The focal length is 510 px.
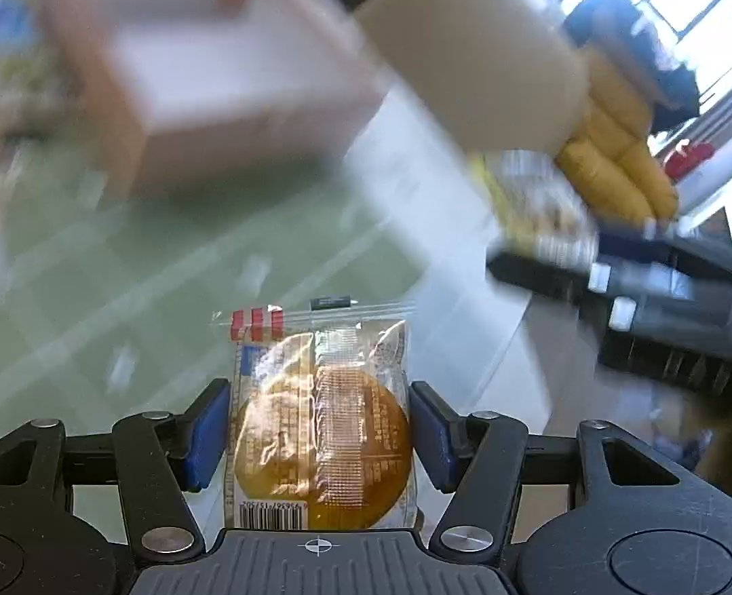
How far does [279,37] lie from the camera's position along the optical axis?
1.294 feet

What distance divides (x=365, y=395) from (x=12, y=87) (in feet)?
0.83

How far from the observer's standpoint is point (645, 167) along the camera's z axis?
192.5cm

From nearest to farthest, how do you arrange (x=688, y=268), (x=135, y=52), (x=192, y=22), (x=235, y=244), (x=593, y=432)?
(x=593, y=432), (x=688, y=268), (x=235, y=244), (x=135, y=52), (x=192, y=22)

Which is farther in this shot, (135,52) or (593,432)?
(135,52)

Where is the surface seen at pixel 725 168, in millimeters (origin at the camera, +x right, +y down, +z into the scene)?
(3062, -1013, 3383)

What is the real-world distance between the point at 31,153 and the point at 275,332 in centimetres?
21.0

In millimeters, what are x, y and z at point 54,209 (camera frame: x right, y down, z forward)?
(-166, -46, 232)

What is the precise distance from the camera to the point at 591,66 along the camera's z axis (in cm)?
192.6

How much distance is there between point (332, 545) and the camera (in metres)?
0.06

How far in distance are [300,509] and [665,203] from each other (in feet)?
7.12

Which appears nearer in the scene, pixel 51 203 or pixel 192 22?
pixel 51 203

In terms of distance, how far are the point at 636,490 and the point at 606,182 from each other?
1.96 meters

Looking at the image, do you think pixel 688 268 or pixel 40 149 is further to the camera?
pixel 40 149

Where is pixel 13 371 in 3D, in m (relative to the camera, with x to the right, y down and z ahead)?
(-0.156, 0.036, 0.185)

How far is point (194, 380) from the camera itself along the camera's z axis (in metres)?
0.24

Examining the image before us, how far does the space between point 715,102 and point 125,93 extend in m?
4.57

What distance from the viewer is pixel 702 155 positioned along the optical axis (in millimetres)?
3537

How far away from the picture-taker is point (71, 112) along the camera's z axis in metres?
0.26

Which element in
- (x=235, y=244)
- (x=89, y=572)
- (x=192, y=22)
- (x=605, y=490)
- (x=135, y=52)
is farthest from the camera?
(x=192, y=22)

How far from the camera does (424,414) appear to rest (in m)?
0.12

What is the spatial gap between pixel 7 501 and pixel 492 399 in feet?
1.09

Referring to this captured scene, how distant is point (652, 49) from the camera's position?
1781 millimetres
